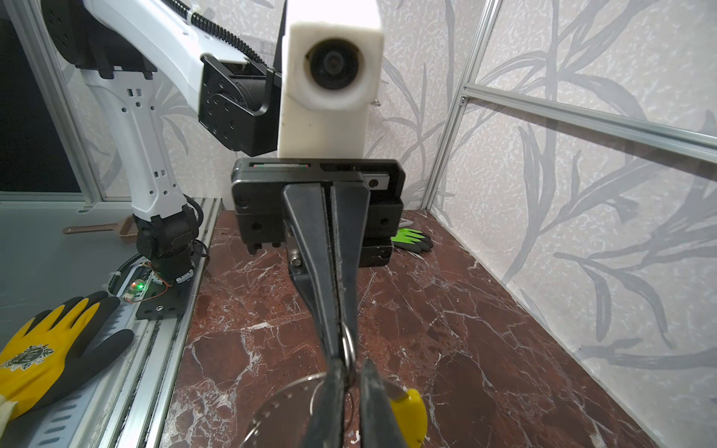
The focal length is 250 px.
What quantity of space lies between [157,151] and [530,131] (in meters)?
0.776

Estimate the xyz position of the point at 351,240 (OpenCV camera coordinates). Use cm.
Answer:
(0.1, 0.7, 11.9)

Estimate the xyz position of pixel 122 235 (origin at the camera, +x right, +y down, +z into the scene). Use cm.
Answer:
(-49.9, 2.0, 55.6)

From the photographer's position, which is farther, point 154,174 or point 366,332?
point 366,332

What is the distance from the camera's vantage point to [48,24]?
265 millimetres

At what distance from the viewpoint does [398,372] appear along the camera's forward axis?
425 mm

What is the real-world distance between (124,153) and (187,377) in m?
0.314

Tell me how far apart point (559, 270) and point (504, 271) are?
0.136 meters

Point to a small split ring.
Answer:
[347, 344]

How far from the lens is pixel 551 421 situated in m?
0.399

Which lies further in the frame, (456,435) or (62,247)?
(62,247)

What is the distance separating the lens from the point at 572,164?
536 millimetres

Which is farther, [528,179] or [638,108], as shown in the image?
[528,179]

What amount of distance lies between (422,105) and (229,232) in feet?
2.220

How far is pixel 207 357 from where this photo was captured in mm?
394

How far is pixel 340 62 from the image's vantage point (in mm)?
96

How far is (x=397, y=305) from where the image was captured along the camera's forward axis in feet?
1.781

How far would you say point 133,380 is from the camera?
35.2 centimetres
